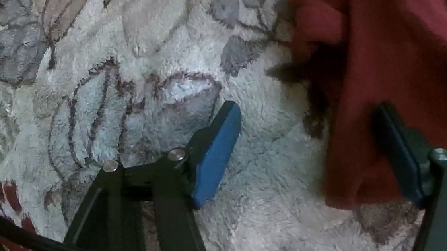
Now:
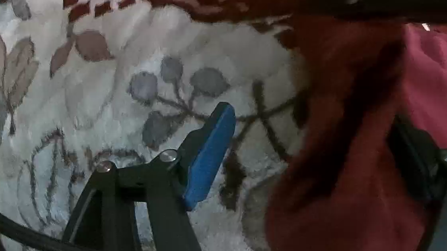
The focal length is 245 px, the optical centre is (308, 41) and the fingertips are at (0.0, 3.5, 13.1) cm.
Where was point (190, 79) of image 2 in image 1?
[273, 6]
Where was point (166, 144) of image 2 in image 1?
[246, 69]
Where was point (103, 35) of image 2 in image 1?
out of view
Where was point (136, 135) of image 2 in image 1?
[214, 58]
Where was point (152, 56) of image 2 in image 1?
out of view
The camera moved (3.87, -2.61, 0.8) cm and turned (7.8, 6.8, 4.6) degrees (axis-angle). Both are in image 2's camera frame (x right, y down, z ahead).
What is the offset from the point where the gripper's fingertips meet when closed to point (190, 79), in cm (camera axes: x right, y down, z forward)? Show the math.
Same point in image 1: (273, 6)
Lens distortion: too large to triangulate
Depth ≈ 16.1 cm
Right of the camera ≈ -8.6 cm
Down from the camera ≈ 2.8 cm
From the fingertips = (right, down, depth) − fingertips = (-8.6, 2.8, 16.1) − (0.0, 3.5, 13.1) = (-8.6, -0.7, 3.0) cm
If I closed now, would that point be between the fingertips? no
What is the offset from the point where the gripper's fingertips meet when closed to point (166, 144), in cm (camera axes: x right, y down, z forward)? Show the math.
Same point in image 1: (246, 69)
Lens distortion: too large to triangulate
Depth ≈ 12.4 cm
Right of the camera ≈ -8.9 cm
Down from the camera ≈ 6.4 cm
From the fingertips = (right, down, depth) − fingertips = (-8.9, 6.4, 12.4) − (0.0, 3.5, 13.1) = (-8.9, 2.9, -0.7) cm
If I closed now, would that point be between the fingertips? no
